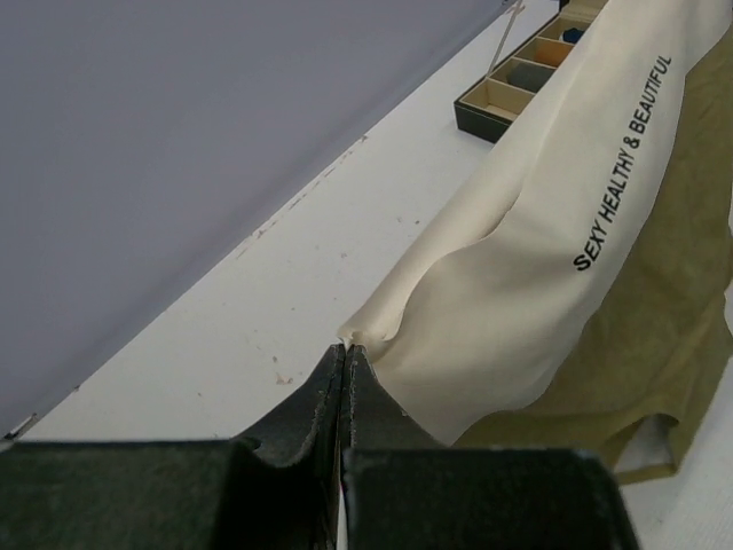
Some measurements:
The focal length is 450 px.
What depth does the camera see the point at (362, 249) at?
59.8 cm.
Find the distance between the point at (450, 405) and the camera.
15.9 cm.
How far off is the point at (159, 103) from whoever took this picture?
52.1 cm.
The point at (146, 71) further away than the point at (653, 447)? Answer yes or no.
Yes.
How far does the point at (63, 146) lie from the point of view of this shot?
47.7 cm.
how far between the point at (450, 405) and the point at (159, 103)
52.2 cm.
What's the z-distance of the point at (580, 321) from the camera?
16.9 cm.
